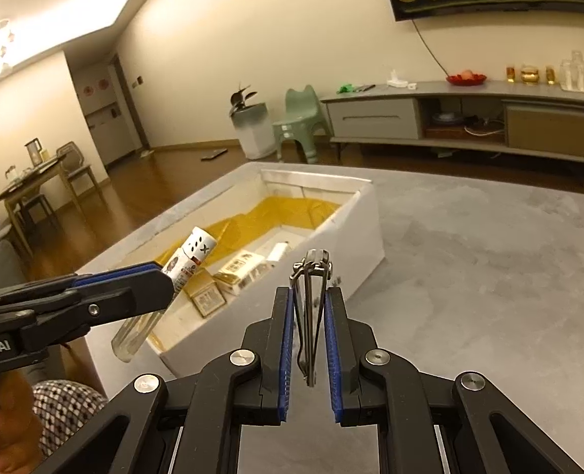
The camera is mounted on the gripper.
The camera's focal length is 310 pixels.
The photo places the surface at x=56, y=197 at a depth of 3.55 m.
From the viewpoint of this photo, the surface at x=70, y=205 is 3.75 m away.
Looking through the camera, the surface at x=217, y=299 is about 0.43 m away.
Of the two, the surface at x=306, y=420 and the surface at x=296, y=160, the farther is the surface at x=296, y=160.
Out of the surface at x=483, y=229 and the surface at x=75, y=139, the one further from the camera is the surface at x=75, y=139.
